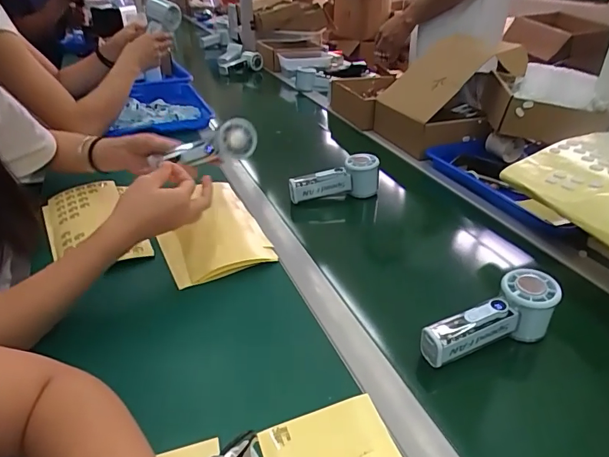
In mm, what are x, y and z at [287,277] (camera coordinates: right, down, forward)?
(-21, 64, 571)

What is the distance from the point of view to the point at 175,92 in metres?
1.188

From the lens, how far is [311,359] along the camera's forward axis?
1.916 feet

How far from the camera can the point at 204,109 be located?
3.492ft

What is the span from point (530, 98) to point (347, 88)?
422 mm

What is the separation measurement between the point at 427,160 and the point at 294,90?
603 mm

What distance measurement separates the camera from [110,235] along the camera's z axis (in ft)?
1.604

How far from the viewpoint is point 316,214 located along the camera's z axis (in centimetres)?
75.8

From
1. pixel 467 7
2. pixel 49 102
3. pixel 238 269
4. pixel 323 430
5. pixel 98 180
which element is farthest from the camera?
pixel 467 7

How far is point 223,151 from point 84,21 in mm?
1458

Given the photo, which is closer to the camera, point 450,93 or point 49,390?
point 49,390

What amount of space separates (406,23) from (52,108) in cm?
97.2

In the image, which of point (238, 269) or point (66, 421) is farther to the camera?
point (238, 269)

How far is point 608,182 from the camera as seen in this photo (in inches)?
20.64

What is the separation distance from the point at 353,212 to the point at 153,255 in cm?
33.8

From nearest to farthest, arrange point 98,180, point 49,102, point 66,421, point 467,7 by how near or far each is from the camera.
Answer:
1. point 66,421
2. point 98,180
3. point 49,102
4. point 467,7

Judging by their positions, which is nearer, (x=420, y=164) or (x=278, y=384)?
(x=278, y=384)

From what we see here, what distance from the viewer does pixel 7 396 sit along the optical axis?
0.285 m

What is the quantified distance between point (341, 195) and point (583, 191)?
0.357 m

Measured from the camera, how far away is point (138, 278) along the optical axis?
57.2 centimetres

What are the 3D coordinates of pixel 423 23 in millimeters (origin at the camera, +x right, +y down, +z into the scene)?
(349, -599, 1271)

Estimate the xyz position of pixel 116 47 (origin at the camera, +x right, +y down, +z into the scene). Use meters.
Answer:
(-0.446, -0.430, 1.084)

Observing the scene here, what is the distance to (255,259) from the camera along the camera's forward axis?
22.53 inches
